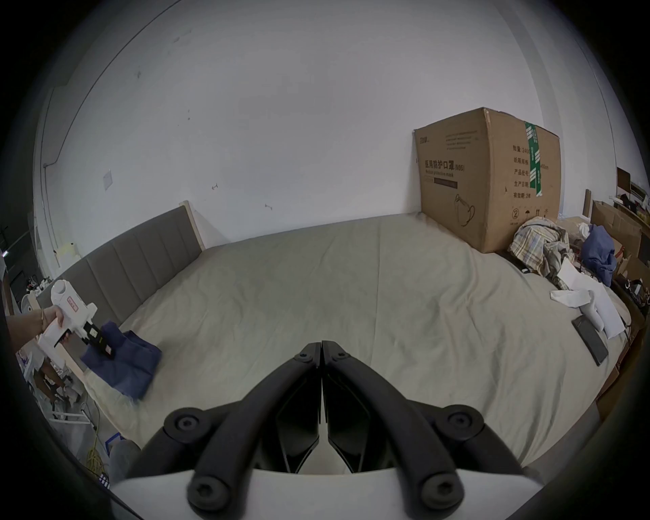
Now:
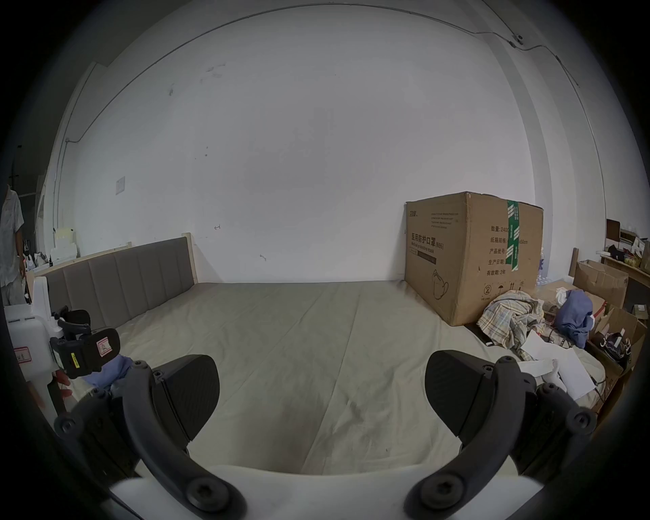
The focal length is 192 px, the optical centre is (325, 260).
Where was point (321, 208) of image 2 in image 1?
[323, 144]
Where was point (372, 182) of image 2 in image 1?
[375, 111]
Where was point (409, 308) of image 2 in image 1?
[434, 237]
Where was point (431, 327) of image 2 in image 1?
[463, 254]
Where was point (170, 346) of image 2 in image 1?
[183, 318]
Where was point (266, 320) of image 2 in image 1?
[283, 267]
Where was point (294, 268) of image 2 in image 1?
[303, 213]
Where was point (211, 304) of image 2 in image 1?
[221, 265]
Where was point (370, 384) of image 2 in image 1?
[414, 318]
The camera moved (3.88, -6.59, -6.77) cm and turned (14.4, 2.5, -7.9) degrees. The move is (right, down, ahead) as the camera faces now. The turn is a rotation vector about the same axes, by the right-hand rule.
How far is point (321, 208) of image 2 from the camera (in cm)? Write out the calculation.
Match in image 1: (323, 144)
Lens distortion: too large to triangulate
Estimated depth ~ 110.9 cm
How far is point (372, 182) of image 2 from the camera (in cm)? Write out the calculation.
Match in image 1: (375, 111)
Lens distortion: too large to triangulate
Estimated depth ~ 103.2 cm
